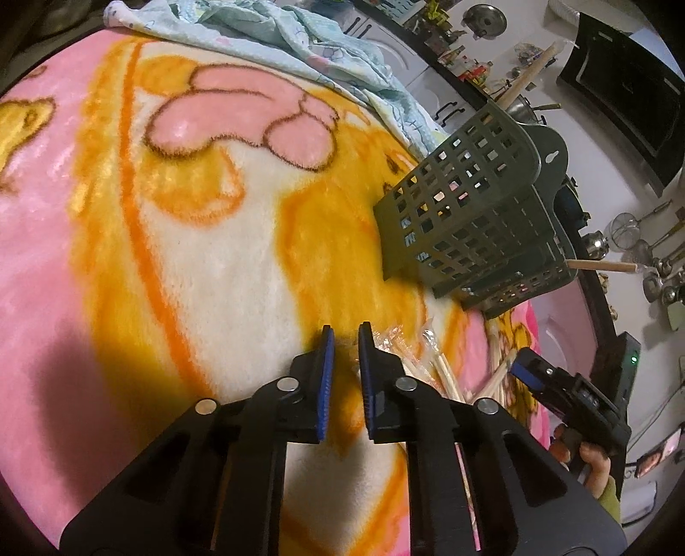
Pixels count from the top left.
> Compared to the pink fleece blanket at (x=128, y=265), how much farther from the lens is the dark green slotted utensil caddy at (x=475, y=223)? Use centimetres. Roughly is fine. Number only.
5
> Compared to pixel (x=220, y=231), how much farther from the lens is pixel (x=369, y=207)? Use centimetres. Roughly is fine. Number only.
8
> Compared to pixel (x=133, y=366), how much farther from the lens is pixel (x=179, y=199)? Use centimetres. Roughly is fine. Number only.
4
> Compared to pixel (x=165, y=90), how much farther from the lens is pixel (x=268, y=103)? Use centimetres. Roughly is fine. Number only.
6
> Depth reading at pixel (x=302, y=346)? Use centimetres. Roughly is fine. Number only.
11
